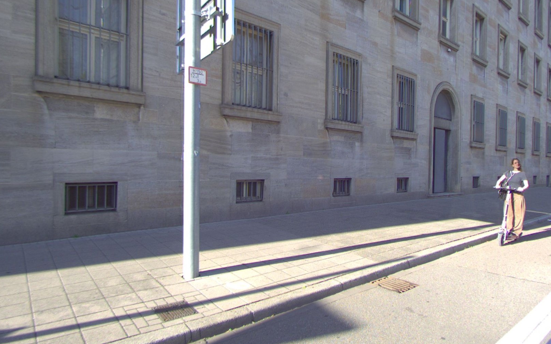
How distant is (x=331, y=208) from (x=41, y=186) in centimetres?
680

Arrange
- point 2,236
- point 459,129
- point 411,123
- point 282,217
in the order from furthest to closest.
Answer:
point 459,129 → point 411,123 → point 282,217 → point 2,236

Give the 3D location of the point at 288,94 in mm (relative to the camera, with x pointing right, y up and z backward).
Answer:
(363, 1955, -8857)

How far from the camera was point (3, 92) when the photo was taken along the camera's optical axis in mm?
5392

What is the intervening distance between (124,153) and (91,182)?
0.74 m

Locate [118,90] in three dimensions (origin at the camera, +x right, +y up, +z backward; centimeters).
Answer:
(-282, 141, -626)

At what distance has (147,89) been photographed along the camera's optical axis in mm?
6685

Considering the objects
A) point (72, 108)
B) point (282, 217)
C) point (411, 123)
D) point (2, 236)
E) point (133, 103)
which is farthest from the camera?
point (411, 123)

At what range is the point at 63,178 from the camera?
19.3ft

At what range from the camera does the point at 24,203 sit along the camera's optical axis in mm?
5582

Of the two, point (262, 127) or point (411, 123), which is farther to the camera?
point (411, 123)

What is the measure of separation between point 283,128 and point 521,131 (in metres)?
18.7

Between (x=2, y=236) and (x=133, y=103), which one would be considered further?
(x=133, y=103)

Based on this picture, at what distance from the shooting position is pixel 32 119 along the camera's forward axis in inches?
221

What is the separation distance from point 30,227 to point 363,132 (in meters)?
8.73

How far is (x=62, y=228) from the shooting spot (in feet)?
19.3

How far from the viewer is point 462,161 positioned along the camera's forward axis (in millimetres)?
15081

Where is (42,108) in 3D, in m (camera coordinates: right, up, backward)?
(-3.77, 1.00, -5.68)

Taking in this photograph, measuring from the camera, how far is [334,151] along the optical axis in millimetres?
10002

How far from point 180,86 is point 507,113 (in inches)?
745

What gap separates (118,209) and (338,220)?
4699mm

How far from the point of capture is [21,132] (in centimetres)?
552

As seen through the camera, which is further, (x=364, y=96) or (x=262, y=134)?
(x=364, y=96)
